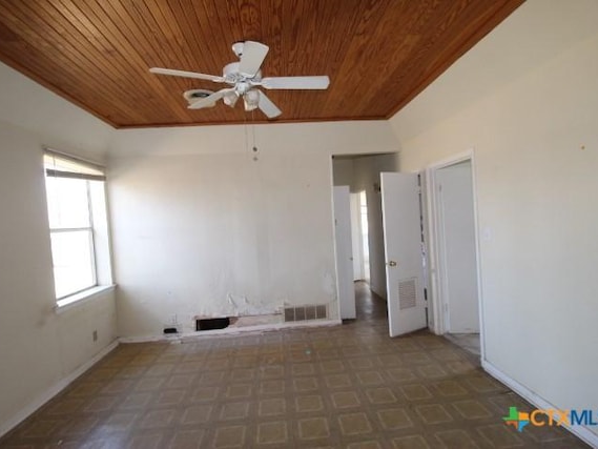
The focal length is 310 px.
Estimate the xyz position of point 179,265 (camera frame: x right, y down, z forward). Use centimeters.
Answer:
(-161, 55, 416)

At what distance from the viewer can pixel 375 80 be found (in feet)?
9.64

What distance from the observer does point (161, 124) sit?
12.6 feet

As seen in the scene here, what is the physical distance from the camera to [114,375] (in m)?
3.20

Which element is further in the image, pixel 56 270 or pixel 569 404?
pixel 56 270

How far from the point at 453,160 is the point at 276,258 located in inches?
96.3

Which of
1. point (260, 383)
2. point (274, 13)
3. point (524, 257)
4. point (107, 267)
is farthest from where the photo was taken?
point (107, 267)

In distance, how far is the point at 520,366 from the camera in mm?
2517

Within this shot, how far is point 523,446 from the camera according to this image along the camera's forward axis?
2019mm

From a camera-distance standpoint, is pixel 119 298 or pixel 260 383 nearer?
pixel 260 383

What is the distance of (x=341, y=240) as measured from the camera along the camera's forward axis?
458 centimetres

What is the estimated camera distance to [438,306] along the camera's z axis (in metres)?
3.82

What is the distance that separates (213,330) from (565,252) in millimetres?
3822

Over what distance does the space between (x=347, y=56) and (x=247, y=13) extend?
2.98 ft

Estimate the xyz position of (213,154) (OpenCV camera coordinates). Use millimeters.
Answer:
(-1148, -947, 4177)

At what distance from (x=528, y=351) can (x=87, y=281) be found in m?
4.58

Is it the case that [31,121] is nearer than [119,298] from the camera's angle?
Yes

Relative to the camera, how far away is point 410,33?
217 centimetres

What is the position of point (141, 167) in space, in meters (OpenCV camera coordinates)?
(-2.08, -0.75, 4.08)

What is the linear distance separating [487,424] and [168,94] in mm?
3751

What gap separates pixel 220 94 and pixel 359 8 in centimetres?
102

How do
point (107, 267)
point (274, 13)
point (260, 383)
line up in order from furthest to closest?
1. point (107, 267)
2. point (260, 383)
3. point (274, 13)

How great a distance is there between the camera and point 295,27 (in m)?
2.03
